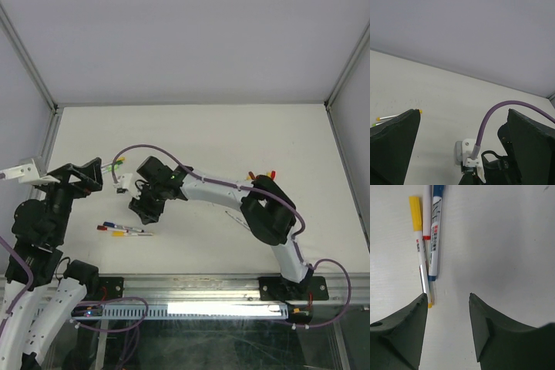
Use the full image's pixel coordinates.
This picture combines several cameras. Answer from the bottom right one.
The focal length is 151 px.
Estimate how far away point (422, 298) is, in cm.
12.4
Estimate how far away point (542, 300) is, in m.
0.178
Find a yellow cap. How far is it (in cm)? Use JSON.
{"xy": [415, 208], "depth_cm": 17.5}
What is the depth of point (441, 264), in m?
0.192
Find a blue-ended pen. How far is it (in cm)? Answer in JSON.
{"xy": [435, 235], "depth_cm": 17.8}
